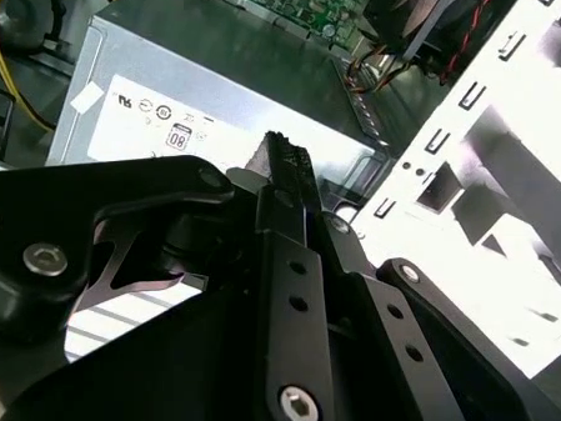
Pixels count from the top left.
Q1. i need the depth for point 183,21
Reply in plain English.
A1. I'd say 239 mm.

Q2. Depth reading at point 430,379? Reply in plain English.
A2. I'd say 81 mm.

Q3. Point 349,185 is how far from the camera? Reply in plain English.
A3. It's 233 mm away.

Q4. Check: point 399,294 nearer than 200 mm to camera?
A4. Yes

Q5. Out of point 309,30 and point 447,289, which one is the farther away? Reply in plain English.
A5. Point 447,289, I'd say.

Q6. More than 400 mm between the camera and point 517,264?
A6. Yes

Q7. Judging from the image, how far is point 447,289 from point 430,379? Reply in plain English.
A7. About 432 mm.

